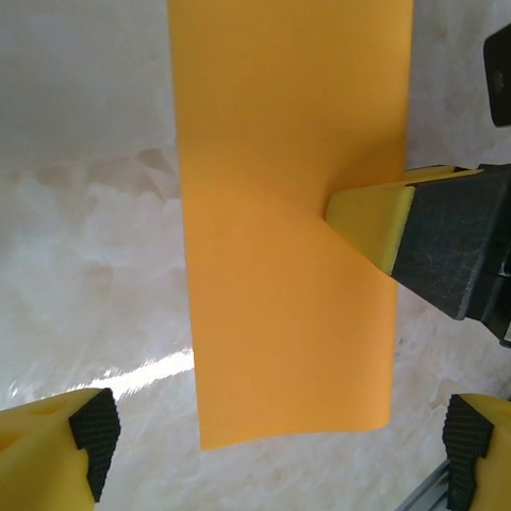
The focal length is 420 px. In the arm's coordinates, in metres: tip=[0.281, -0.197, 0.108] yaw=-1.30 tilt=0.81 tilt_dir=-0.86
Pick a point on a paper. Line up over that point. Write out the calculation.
Paper: at (285, 213)
Where the gripper would land: (114, 322)
Gap right in the image ~ 0.069 m
Gap up in the image ~ 0.041 m
Image right, in the arm's axes = (cos(yaw), sin(yaw)) = (cos(-1.30), sin(-1.30)) = (0.267, -0.964)
Image up, in the arm's axes = (-sin(yaw), cos(yaw)) = (0.964, 0.267)
Move = gap right * image right + gap up * image up = 0.069 * (0.267, -0.964) + 0.041 * (0.964, 0.267) = (0.058, -0.056) m
New position = tip + move = (0.281, -0.197) + (0.058, -0.056) = (0.339, -0.253) m
Length of the move = sqrt(0.058**2 + (-0.056)**2) = 0.081 m
Lined up before moving (within 0.02 m)? 0.081 >= 0.02, so no
